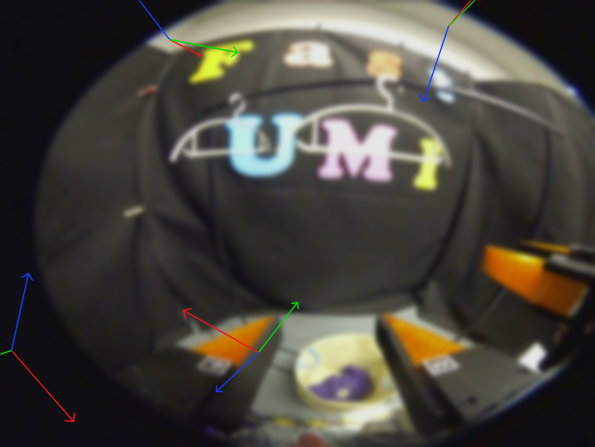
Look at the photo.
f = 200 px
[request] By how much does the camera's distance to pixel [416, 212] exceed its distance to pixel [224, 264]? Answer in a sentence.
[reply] The front-to-back separation from pixel [224, 264] back to pixel [416, 212] is 0.215 meters.
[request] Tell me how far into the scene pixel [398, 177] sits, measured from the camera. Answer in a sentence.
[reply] The camera is separated from pixel [398, 177] by 0.871 meters.
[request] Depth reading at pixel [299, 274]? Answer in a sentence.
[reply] The camera is separated from pixel [299, 274] by 1.052 meters.
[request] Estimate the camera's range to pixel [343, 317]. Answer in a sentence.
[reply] The distance from the camera to pixel [343, 317] is 1.168 meters.
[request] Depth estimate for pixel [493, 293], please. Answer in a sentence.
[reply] The distance between the lens and pixel [493, 293] is 0.687 meters.
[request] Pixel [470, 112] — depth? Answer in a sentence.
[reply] Along the camera's viewing axis, pixel [470, 112] is 0.669 meters out.
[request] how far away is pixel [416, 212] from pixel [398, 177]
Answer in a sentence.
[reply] The straight-line distance between pixel [398, 177] and pixel [416, 212] is 0.258 meters.
